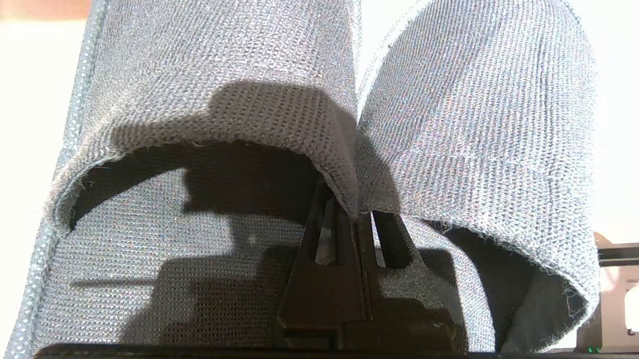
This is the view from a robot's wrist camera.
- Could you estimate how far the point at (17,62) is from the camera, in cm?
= 60.7
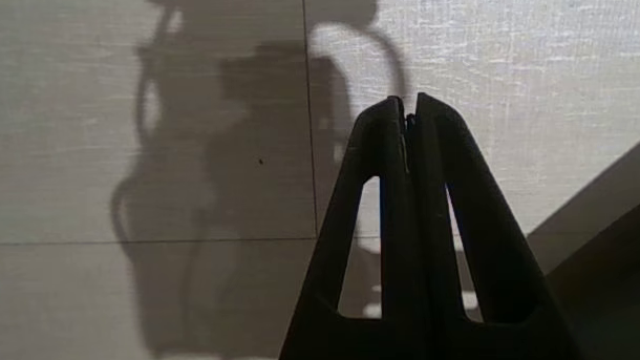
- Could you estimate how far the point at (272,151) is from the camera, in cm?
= 49.5
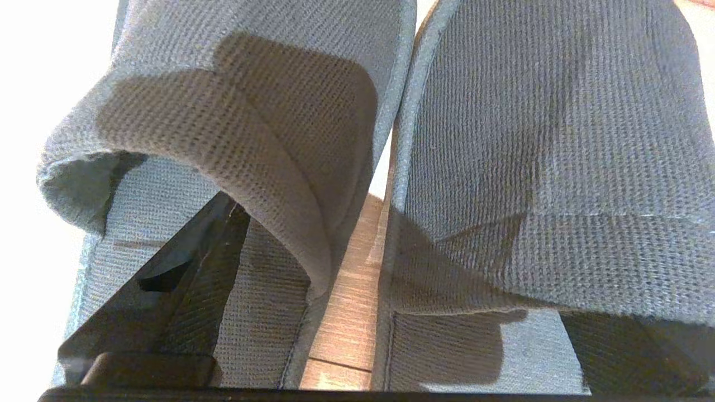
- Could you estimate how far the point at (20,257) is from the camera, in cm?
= 13.8
